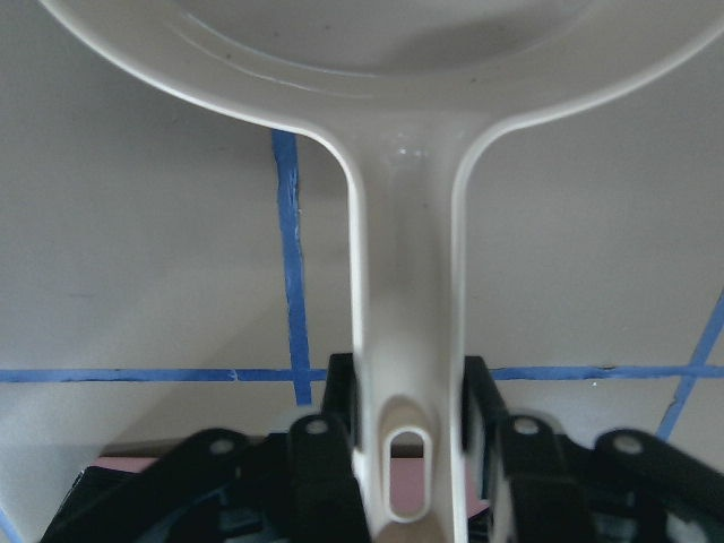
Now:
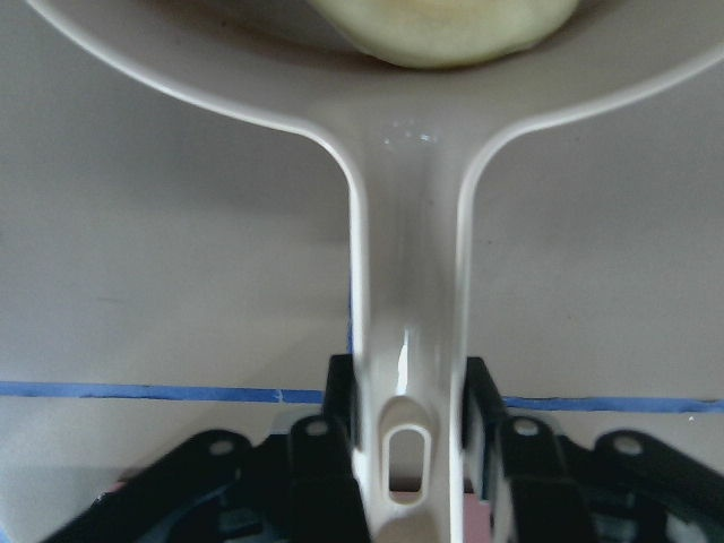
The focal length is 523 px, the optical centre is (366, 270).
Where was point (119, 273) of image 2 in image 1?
[88, 272]
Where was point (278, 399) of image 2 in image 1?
[234, 378]
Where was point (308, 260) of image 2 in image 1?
[248, 256]
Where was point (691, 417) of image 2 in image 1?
[594, 383]
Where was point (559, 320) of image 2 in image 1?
[469, 300]
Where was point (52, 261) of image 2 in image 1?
[30, 264]
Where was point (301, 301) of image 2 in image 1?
[245, 291]
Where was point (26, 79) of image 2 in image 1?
[0, 113]
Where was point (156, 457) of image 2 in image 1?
[131, 434]
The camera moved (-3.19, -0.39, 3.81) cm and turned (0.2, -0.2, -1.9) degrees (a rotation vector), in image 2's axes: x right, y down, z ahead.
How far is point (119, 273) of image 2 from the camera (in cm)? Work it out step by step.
In image 1: (88, 272)
Lens distortion: small
Corrected for the turn = (88, 272) rotated by (-0.2, 0.2, 1.9) degrees = (90, 265)
Disparity in x = 90 - 119 = -29 px
Pixels from centre = 90 - 366 = -276 px
Depth = (focal length * move right - pixels from centre * move ahead) / disparity = (523 * (-3.19) - (-276) * 3.81) / (-29) = (-1668.37 - (-1051.56)) / (-29) = -616.81 / (-29) = 21.3 cm
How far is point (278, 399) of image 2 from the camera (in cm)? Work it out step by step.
In image 1: (234, 378)
Lens distortion: small
Corrected for the turn = (234, 378) rotated by (-0.2, 0.2, 1.9) degrees = (232, 375)
Disparity in x = 232 - 278 = -46 px
Pixels from centre = 232 - 366 = -134 px
Depth = (focal length * move right - pixels from centre * move ahead) / disparity = (523 * (-3.19) - (-134) * 3.81) / (-46) = (-1668.37 - (-510.54)) / (-46) = -1157.83 / (-46) = 25.2 cm
